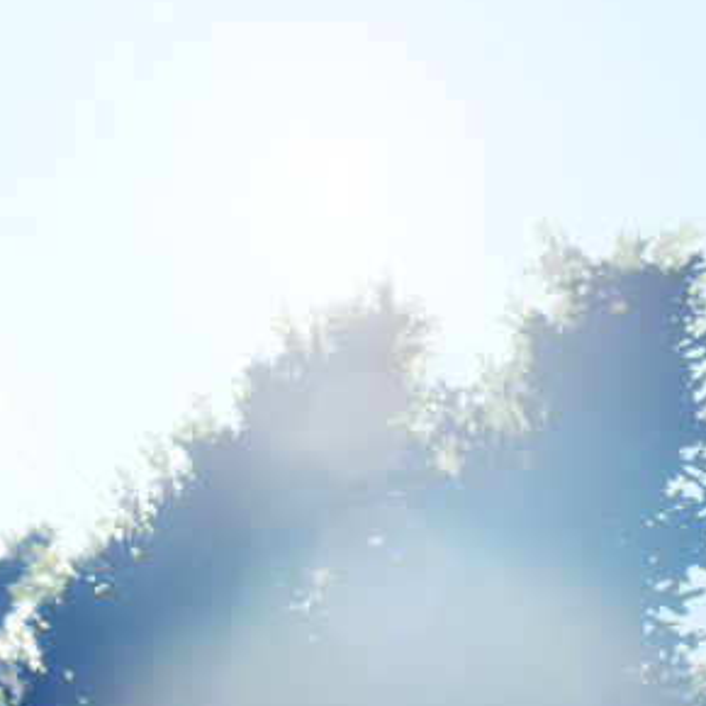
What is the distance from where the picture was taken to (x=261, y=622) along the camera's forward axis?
1034 centimetres

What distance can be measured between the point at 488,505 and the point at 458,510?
0.35m

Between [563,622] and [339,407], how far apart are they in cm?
523

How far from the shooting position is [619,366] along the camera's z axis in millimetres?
10560

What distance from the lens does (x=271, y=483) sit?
1045 cm

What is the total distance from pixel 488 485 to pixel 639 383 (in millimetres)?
2981

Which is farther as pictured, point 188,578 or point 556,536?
point 188,578

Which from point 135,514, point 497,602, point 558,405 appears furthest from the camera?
point 135,514

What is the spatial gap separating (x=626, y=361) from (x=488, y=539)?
3476 mm

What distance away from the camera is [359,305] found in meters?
13.9

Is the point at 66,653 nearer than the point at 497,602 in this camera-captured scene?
No

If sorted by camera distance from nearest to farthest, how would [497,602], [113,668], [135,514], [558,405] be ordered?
1. [497,602]
2. [113,668]
3. [558,405]
4. [135,514]

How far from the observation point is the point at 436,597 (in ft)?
27.9

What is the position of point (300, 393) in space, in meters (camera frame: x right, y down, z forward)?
(-0.83, 0.71, 12.53)

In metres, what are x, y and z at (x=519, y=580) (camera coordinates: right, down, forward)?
(1.75, 2.39, 7.81)

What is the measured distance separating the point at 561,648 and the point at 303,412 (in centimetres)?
573

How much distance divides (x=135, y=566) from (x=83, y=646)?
1.26 m

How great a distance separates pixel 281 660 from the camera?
350 inches

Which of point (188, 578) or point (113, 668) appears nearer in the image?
point (113, 668)

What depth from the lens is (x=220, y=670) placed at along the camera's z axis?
34.5 ft

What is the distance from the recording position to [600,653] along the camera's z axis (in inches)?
312

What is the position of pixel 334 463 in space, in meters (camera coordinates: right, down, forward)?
(-0.25, 1.58, 10.66)

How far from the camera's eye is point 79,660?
31.2ft
